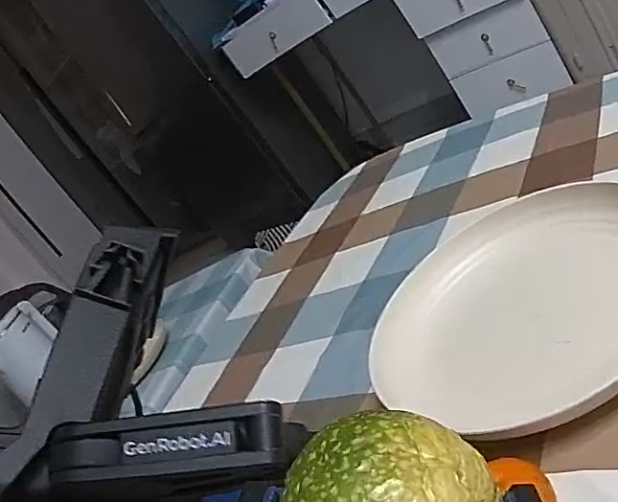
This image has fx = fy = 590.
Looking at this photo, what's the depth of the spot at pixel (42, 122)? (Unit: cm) The camera is 318.7 cm from the spot at pixel (42, 122).
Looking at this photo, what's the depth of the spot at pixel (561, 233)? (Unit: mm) The depth is 377 mm.
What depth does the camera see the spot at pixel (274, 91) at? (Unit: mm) The depth is 2497 mm.
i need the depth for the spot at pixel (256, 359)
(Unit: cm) About 53.6 cm from the camera.
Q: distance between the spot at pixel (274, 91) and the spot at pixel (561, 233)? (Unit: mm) My estimate is 2251 mm.
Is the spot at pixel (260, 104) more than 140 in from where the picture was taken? no
